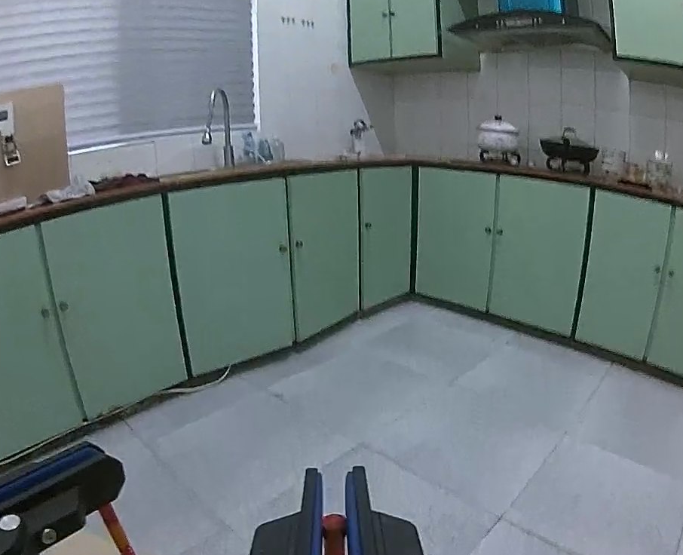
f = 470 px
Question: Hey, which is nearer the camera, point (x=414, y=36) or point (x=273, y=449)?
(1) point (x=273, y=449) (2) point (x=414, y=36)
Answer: 1

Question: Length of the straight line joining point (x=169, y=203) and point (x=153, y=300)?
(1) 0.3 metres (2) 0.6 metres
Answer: 1

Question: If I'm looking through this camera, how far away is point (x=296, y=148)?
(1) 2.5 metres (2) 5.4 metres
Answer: 1

